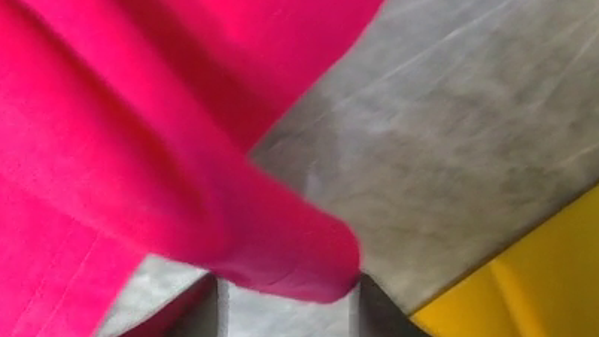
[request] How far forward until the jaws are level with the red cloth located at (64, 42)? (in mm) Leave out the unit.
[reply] 11
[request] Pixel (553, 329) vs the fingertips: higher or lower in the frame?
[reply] lower
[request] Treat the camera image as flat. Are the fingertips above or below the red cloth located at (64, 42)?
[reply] below
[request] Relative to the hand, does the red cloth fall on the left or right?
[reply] left
